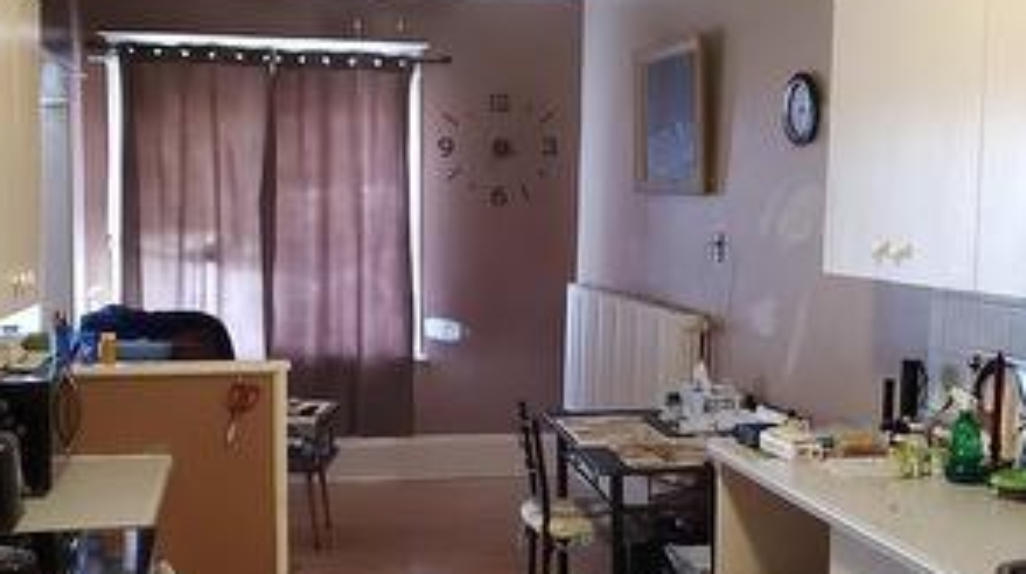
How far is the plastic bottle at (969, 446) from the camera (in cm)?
272.3
